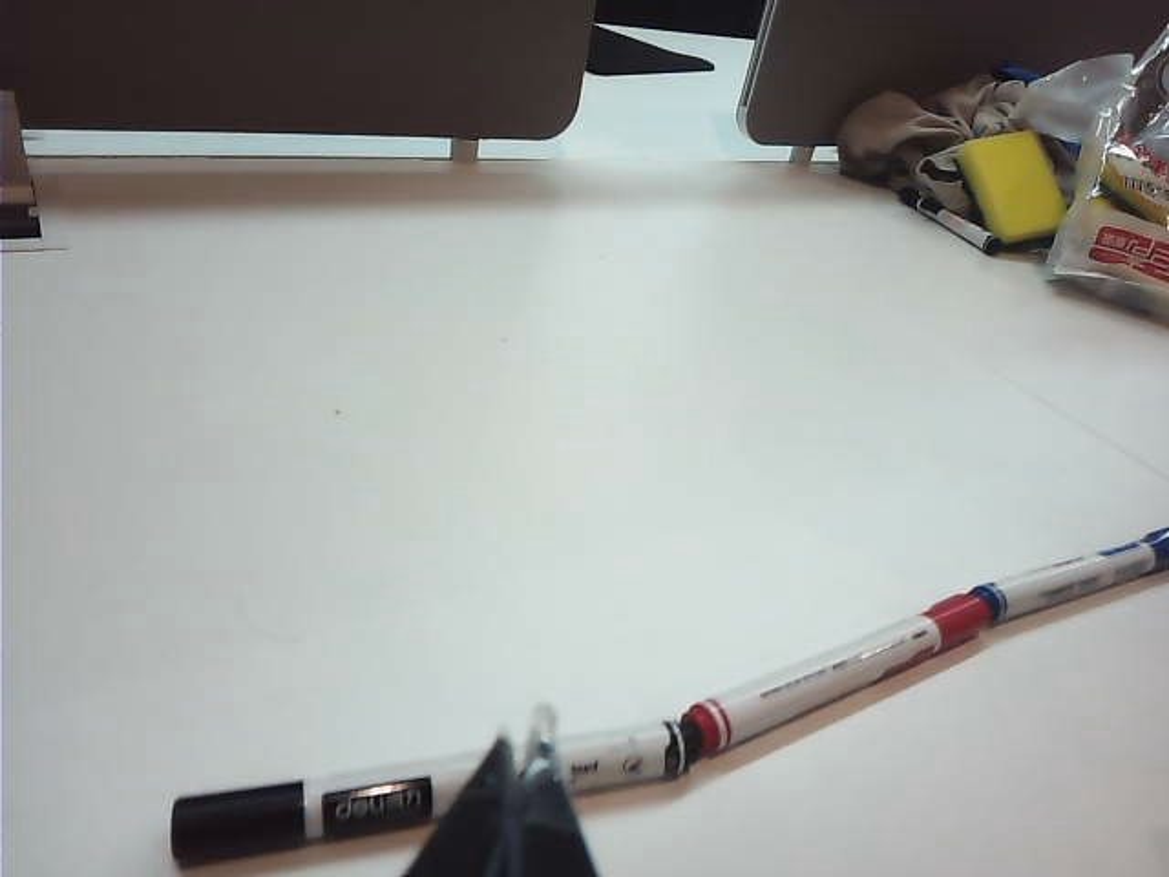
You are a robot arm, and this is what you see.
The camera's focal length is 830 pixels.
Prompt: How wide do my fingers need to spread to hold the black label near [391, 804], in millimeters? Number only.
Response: 12

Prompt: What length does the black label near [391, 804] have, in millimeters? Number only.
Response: 27

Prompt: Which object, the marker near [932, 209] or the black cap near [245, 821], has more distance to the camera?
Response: marker

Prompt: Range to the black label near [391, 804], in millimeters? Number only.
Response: 220

